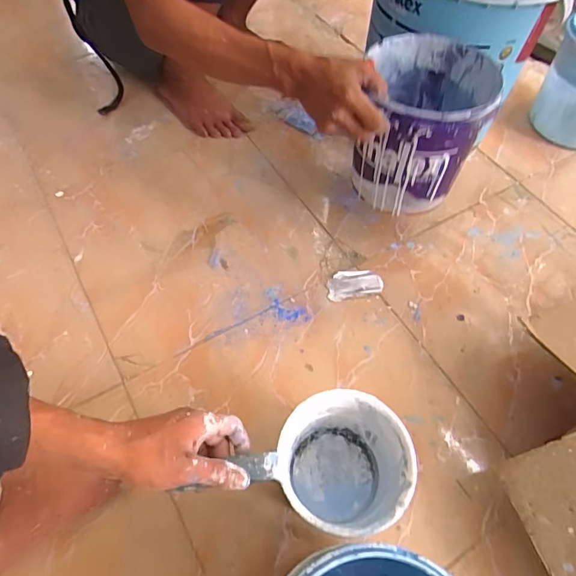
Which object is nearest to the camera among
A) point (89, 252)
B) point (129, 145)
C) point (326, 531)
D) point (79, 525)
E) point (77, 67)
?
point (326, 531)

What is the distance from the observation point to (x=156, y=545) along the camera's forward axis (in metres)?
0.497

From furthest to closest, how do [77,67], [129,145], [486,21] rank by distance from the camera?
[77,67]
[129,145]
[486,21]

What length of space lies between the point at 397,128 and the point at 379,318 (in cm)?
28.6

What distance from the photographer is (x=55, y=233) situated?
2.416 feet

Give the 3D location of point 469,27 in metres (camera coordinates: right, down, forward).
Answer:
(0.260, -0.371, 0.609)

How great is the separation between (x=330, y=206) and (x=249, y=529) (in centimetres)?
53.3

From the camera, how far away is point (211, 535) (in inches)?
20.18

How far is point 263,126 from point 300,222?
275 millimetres

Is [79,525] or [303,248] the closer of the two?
[79,525]

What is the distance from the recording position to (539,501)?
17.92 inches

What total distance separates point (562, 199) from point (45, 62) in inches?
46.81

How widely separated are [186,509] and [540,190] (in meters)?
0.822

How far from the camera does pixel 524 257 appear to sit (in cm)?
73.8

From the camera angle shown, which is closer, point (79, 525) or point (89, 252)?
point (79, 525)

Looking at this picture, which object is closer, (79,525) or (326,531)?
(326,531)

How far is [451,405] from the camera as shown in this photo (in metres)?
0.597

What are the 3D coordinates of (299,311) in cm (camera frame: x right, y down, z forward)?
(1.7, 3.6, 67.0)

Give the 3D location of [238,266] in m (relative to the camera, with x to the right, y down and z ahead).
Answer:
(-0.083, -0.037, 0.714)

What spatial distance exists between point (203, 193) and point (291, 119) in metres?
0.261

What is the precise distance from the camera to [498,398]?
1.995 ft

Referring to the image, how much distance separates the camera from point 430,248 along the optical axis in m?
0.745

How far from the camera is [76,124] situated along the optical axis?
89.0 cm
